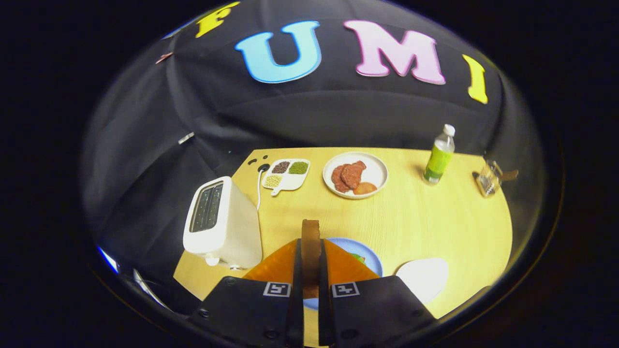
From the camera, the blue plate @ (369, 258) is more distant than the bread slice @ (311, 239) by 15.8 cm.
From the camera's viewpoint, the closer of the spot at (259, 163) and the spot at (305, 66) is the spot at (305, 66).
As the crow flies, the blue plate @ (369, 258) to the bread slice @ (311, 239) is 23.8 cm.
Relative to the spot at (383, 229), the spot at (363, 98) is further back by 13.1 cm.
